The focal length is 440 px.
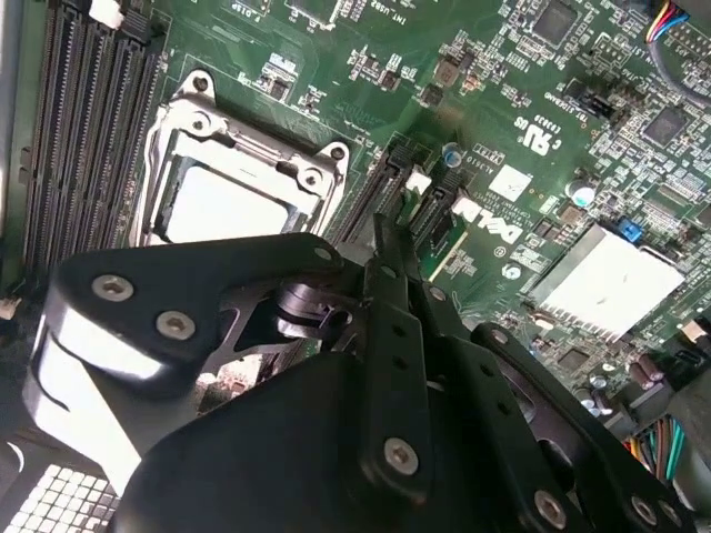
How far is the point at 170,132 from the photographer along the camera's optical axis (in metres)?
0.167

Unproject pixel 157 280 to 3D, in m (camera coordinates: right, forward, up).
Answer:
(-0.036, 0.081, -0.003)

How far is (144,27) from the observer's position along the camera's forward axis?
0.148 metres

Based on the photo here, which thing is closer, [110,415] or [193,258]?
[110,415]

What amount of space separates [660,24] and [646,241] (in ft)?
0.289

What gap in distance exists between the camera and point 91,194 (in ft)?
0.607

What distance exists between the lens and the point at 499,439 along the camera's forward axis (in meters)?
0.076

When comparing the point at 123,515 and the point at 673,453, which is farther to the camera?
the point at 673,453

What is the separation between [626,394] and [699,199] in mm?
109

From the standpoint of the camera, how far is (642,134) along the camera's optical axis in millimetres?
163

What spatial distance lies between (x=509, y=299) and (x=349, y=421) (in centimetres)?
15.3

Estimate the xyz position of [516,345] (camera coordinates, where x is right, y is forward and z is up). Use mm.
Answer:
(45, 123, -23)

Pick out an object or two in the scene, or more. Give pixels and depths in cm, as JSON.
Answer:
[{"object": "socket", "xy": [222, 200], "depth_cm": 17.8}]

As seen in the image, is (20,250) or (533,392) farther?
(20,250)

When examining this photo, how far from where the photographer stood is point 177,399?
7.4 cm

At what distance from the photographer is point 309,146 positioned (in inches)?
6.75

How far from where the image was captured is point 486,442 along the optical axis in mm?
77

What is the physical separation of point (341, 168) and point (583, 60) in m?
0.094
